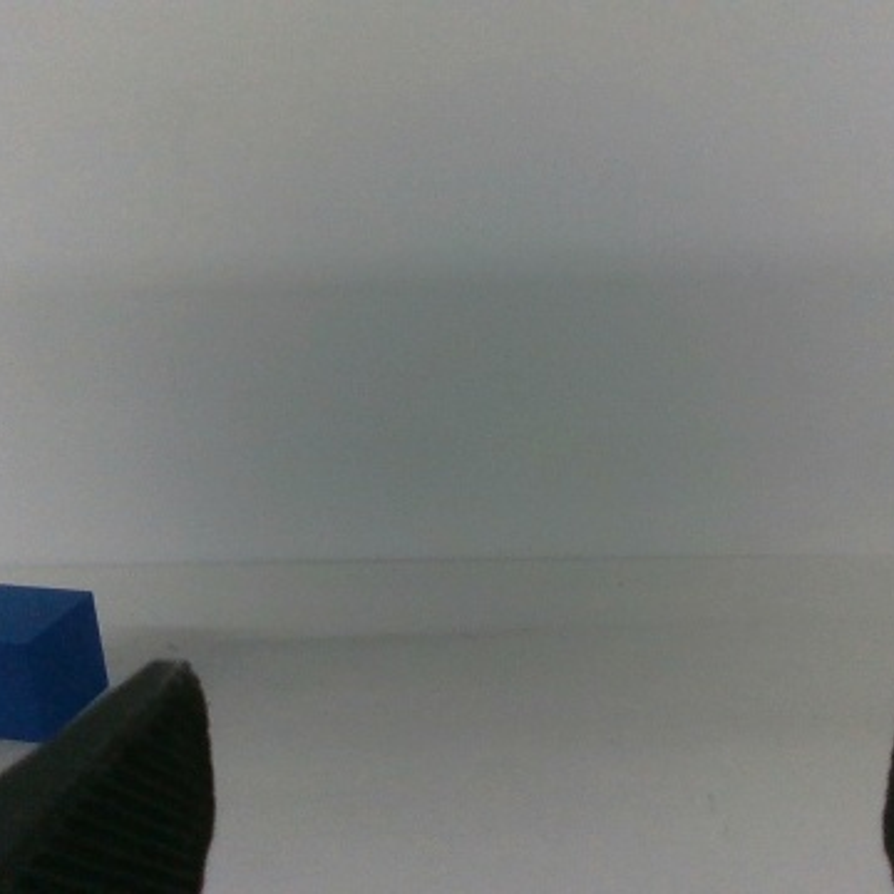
Question: Which way is the blue cube from the gripper, left or right?
Answer: left

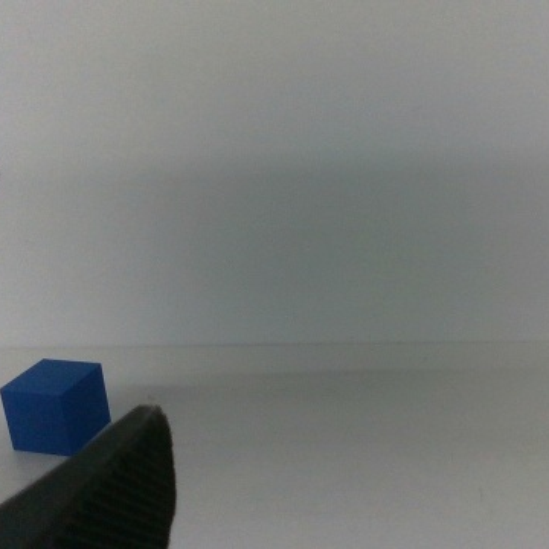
Question: Which way is the blue cube from the gripper, left or right?
Answer: left

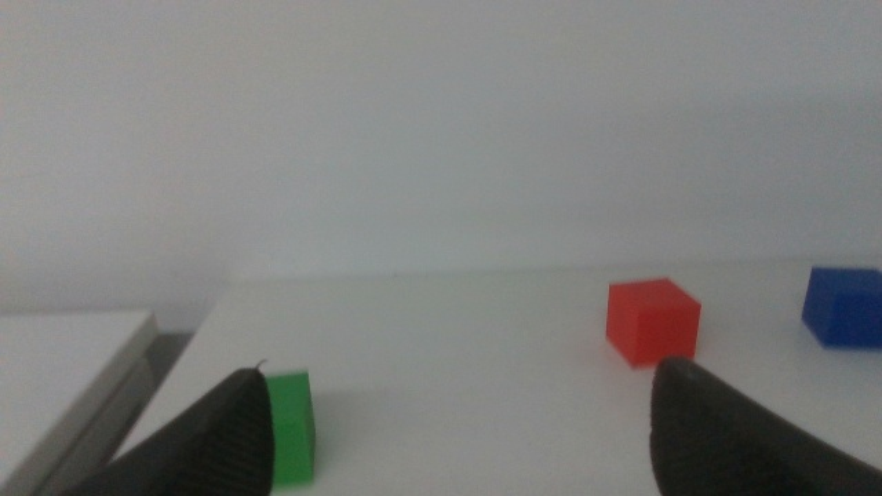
Question: Which way is the green cube at (291,427) from the gripper, left or right?
Answer: left

